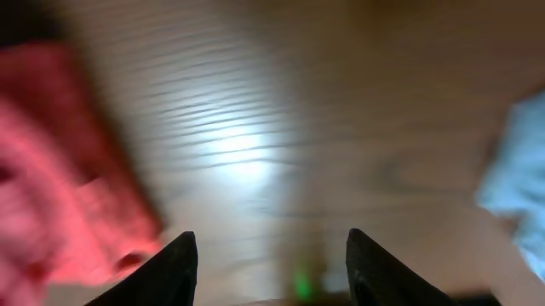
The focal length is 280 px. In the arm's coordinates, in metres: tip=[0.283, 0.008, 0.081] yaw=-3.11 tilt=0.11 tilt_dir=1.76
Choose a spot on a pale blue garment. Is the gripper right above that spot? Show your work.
Pale blue garment: at (512, 194)
Where the gripper would land: (268, 130)
Gap right in the picture ≈ 0.175 m
Gap up in the picture ≈ -0.049 m
Picture right, in the arm's axes = (cos(yaw), sin(yaw)) = (cos(-3.11), sin(-3.11)) = (-1.000, -0.032)
Picture up, in the arm's axes = (-sin(yaw), cos(yaw)) = (0.032, -1.000)
Move = gap right × picture right + gap up × picture up = 0.175 × (-1.000, -0.032) + (-0.049) × (0.032, -1.000) = (-0.177, 0.043) m
New position = tip + move = (0.283, 0.008) + (-0.177, 0.043) = (0.106, 0.051) m
Distance to move = √((-0.177)² + 0.043²) = 0.182 m
Lined up (within 0.02 m)? 0.182 ≥ 0.02, so no
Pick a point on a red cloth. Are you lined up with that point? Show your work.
Red cloth: at (80, 228)
Where the gripper would land: (268, 130)
Gap right in the picture ≈ -0.121 m
Gap up in the picture ≈ -0.055 m
Picture right, in the arm's axes = (cos(yaw), sin(yaw)) = (cos(-3.11), sin(-3.11)) = (-1.000, -0.032)
Picture up, in the arm's axes = (-sin(yaw), cos(yaw)) = (0.032, -1.000)
Move = gap right × picture right + gap up × picture up = -0.121 × (-1.000, -0.032) + (-0.055) × (0.032, -1.000) = (0.119, 0.059) m
New position = tip + move = (0.283, 0.008) + (0.119, 0.059) = (0.402, 0.067) m
Distance to move = √(0.119² + 0.059²) = 0.133 m
Lined up (within 0.02 m)? 0.133 ≥ 0.02, so no
